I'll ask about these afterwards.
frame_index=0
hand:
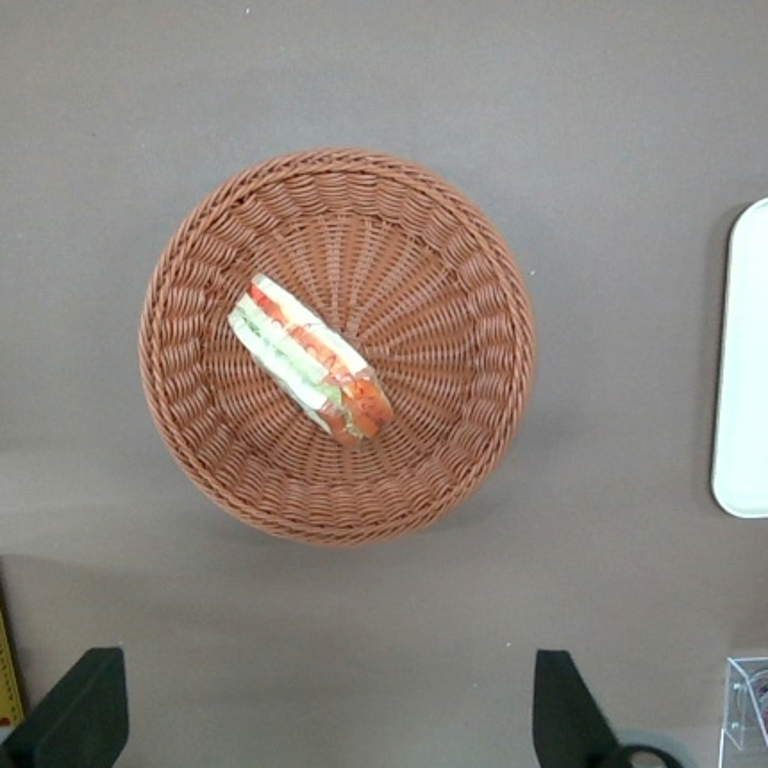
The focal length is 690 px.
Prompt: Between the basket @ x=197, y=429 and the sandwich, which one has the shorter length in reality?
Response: The sandwich

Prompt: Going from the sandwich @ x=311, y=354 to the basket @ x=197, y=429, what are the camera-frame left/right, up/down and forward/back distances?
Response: Left by 0.099 m, down by 0.049 m and forward by 0.082 m

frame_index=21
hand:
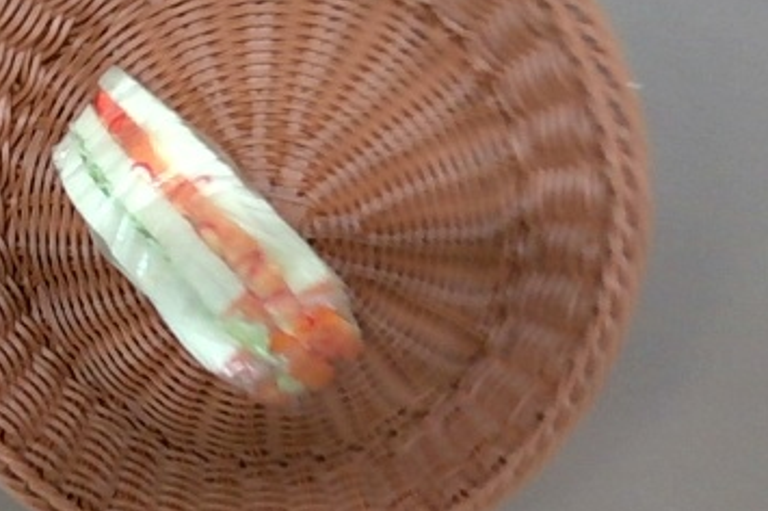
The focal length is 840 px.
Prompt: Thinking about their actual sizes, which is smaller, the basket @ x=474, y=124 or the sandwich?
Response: The sandwich

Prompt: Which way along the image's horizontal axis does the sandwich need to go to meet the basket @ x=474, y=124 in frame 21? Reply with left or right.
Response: Right

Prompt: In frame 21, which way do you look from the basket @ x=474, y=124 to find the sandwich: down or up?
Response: Down

